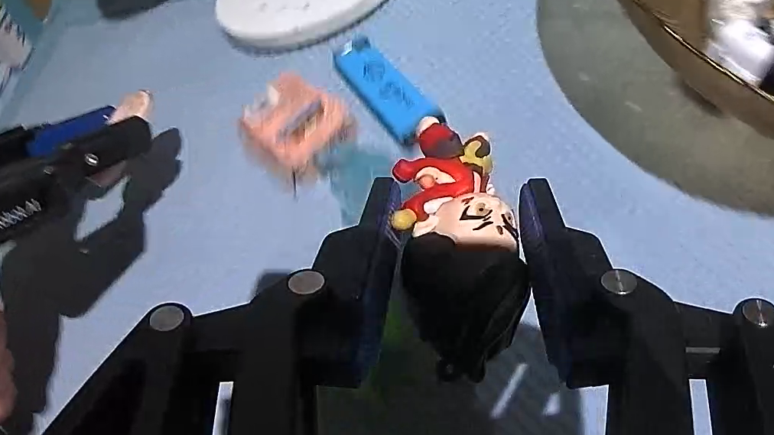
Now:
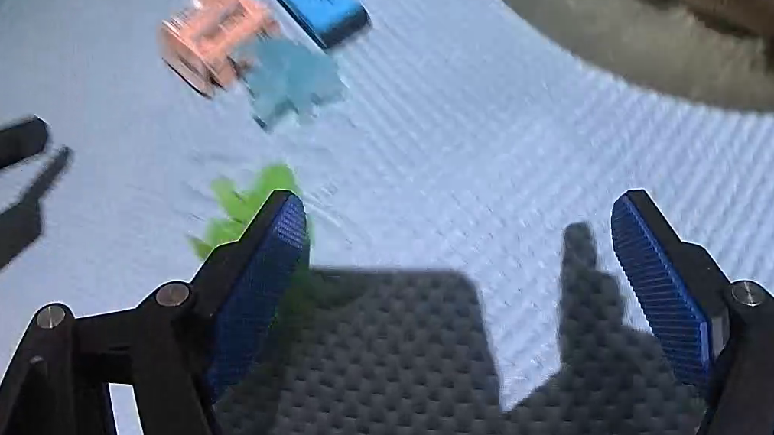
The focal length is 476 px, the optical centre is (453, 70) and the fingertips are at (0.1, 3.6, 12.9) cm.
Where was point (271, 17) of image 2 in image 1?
[350, 116]
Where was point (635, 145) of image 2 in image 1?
[689, 256]
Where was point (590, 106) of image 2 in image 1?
[650, 216]
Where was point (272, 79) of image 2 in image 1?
[358, 184]
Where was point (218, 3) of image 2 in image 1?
[296, 98]
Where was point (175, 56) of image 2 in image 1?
[255, 147]
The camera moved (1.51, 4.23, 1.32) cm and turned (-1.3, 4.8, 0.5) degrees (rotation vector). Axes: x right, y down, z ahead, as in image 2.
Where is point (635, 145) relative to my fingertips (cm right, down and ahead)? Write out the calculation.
In image 1: (689, 256)
Lens distortion: too large to triangulate
Depth ≈ 15.7 cm
Right of the camera ≈ 6.4 cm
Down from the camera ≈ 2.6 cm
Offset = (right, down, depth) - fingertips = (6.4, 2.6, 15.7) - (0.1, 3.6, 12.9) = (6.3, -1.0, 2.8) cm
Is that point where the fingertips would close? no
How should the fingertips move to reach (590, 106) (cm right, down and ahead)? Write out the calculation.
In image 1: (650, 216)
Lens distortion: too large to triangulate
Depth ≈ 17.0 cm
Right of the camera ≈ 5.1 cm
Down from the camera ≈ 1.3 cm
Offset = (right, down, depth) - fingertips = (5.1, 1.3, 17.0) - (0.1, 3.6, 12.9) = (5.0, -2.3, 4.1) cm
Is that point where the fingertips would close? no
